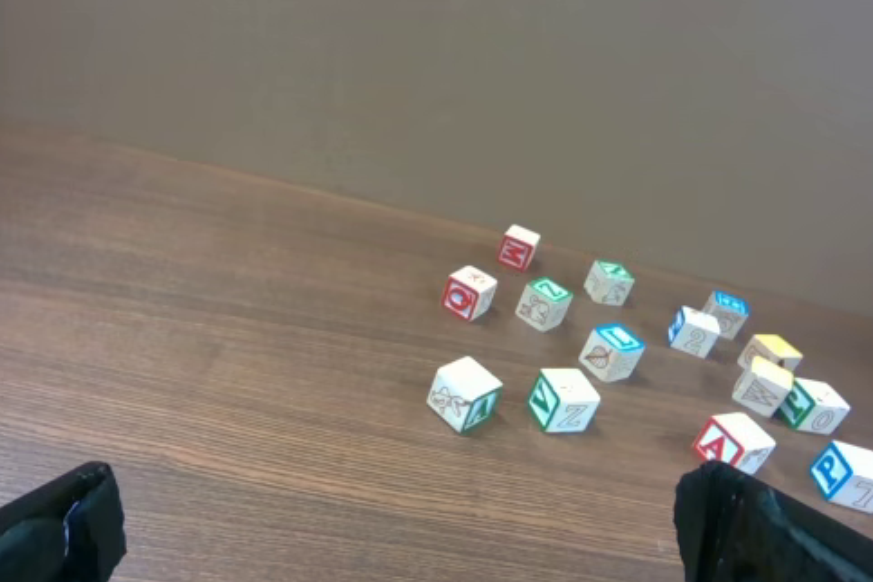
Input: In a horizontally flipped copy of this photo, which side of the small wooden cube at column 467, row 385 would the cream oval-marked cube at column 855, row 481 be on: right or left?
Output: left
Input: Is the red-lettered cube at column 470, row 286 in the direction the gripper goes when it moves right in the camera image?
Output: yes
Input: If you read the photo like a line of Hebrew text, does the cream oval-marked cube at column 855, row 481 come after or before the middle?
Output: before
